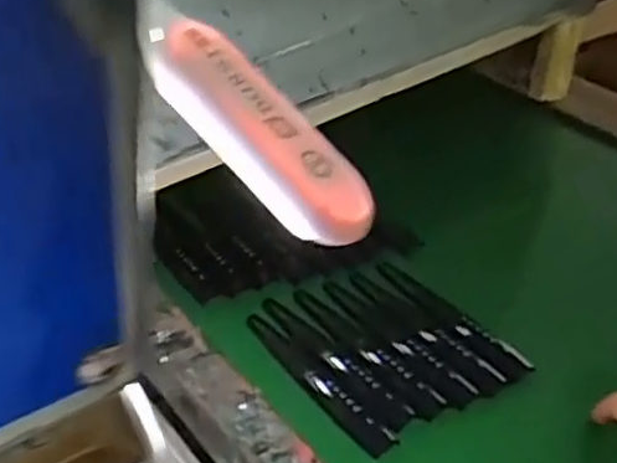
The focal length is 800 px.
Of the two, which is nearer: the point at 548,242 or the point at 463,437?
the point at 463,437

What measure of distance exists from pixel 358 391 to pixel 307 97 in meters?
0.305

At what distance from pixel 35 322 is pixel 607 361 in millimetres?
1148

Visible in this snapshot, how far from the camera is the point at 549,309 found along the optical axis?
1198 mm

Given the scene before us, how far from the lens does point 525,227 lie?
1.174 meters

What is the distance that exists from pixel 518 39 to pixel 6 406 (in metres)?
0.962

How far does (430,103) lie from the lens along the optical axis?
118.3cm

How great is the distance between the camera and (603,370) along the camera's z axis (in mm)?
1175

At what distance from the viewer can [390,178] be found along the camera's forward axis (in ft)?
4.134

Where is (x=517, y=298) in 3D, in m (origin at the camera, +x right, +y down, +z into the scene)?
(0.307, 0.099, 1.223)

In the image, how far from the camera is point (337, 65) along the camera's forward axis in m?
0.813

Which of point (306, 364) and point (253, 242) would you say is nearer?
point (306, 364)

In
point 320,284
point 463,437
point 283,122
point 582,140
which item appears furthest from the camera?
point 582,140

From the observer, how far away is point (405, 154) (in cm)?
123.2

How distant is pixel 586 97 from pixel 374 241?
998 mm

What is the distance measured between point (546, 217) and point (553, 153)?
0.096m

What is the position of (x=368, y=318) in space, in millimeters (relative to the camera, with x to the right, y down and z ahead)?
(54, 80, 741)

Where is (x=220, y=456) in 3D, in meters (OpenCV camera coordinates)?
(-0.072, 0.184, 0.652)

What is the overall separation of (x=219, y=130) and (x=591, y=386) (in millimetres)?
1078

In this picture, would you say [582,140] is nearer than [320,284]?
No

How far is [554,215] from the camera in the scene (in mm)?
1135

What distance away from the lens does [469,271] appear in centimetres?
124.9

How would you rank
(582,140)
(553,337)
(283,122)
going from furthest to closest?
1. (553,337)
2. (582,140)
3. (283,122)
